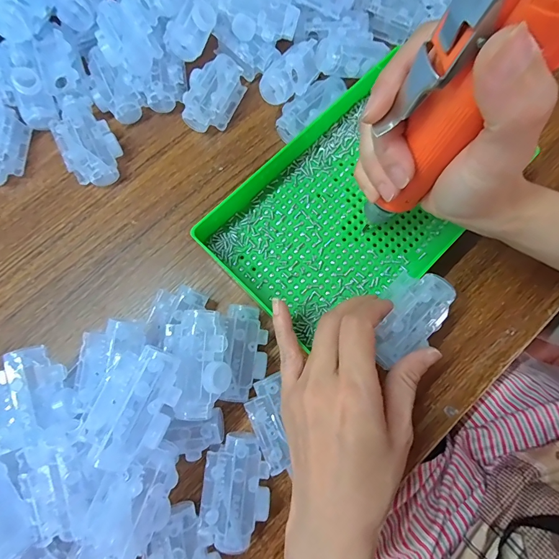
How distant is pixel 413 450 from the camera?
0.860ft

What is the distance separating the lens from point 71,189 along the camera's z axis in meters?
0.31

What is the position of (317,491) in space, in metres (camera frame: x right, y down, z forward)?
(0.021, 0.116, 0.191)

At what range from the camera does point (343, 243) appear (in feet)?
0.95

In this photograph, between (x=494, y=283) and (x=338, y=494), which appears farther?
(x=494, y=283)

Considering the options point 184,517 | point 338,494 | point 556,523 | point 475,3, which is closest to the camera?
point 475,3

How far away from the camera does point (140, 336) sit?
24.4 centimetres

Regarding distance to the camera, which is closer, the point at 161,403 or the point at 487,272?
the point at 161,403

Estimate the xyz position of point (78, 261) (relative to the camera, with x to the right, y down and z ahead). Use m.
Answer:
(-0.172, -0.015, 0.299)

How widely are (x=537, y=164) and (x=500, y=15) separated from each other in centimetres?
25.8

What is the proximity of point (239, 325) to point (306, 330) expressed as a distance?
0.170 feet

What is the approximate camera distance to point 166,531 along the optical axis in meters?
0.23

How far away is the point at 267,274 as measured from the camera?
28.5 cm

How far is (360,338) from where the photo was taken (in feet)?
0.66

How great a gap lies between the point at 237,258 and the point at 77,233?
5.73 inches

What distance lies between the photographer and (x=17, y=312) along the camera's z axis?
289mm

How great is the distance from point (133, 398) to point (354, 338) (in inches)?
5.20

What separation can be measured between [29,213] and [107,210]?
0.07m

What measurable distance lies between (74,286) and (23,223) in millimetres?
77

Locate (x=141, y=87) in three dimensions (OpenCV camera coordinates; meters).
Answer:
(-0.125, -0.173, 0.315)

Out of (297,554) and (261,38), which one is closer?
(297,554)

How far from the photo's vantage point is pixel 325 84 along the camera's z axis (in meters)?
0.31

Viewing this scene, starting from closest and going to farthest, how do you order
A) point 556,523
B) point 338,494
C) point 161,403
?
point 338,494, point 161,403, point 556,523
